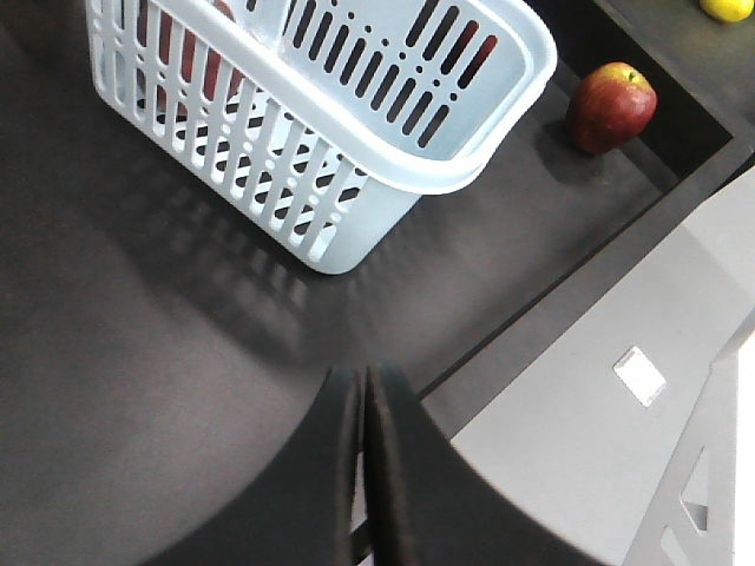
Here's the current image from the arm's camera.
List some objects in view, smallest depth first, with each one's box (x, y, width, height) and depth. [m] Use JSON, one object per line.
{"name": "white plastic basket", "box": [86, 0, 470, 274], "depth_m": 0.268}
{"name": "red apple", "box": [565, 62, 92, 92], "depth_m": 0.530}

